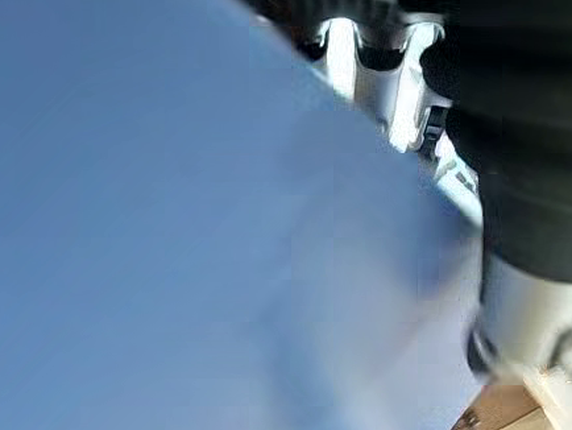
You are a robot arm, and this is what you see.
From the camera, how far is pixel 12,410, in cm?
8.4 cm.
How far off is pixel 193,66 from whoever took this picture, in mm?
It's roughly 64 mm from the lens.
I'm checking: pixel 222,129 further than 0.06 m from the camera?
Yes
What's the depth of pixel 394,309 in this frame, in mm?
117 mm.
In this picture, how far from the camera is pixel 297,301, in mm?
About 120 mm.
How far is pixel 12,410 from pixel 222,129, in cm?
Estimated: 6.7 cm.
